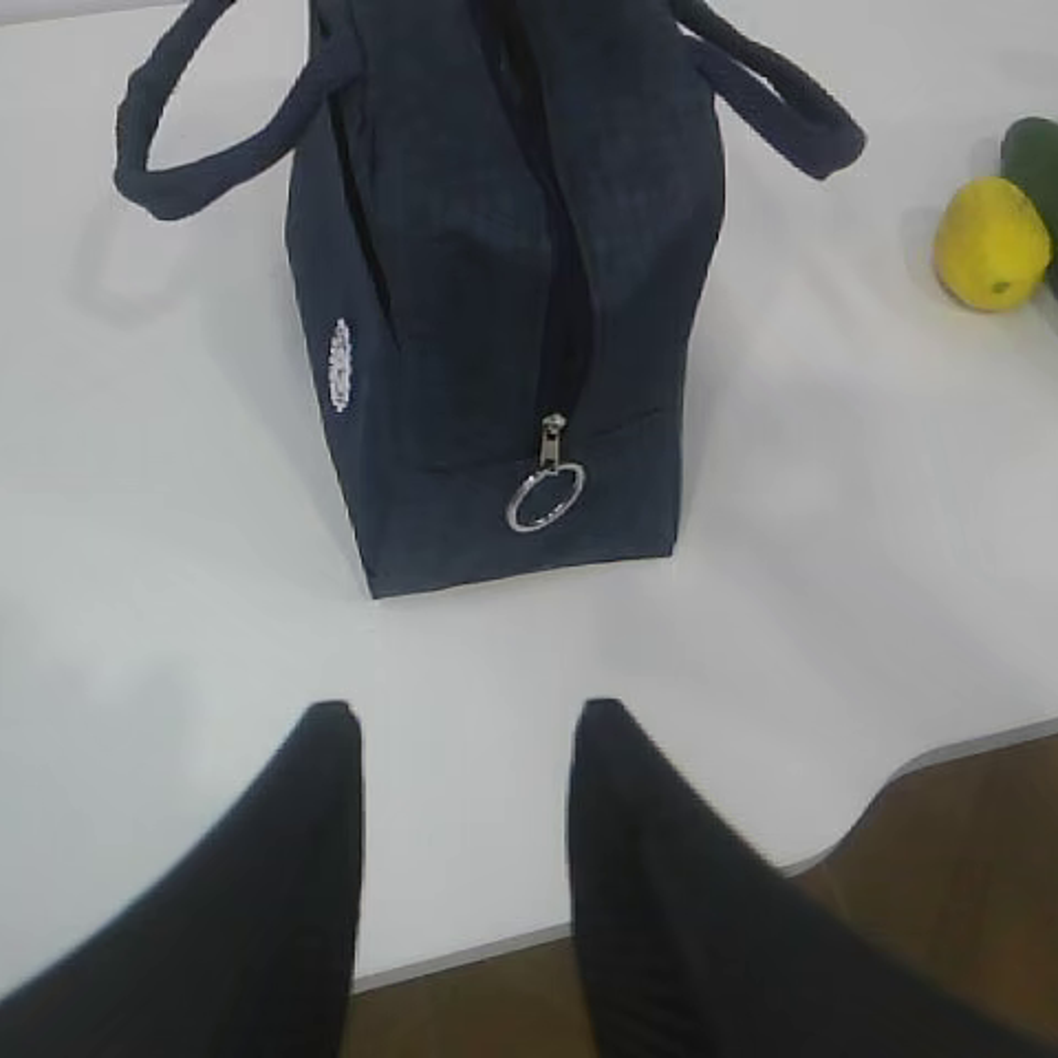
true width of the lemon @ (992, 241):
54 mm.
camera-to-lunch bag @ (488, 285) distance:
303 mm.
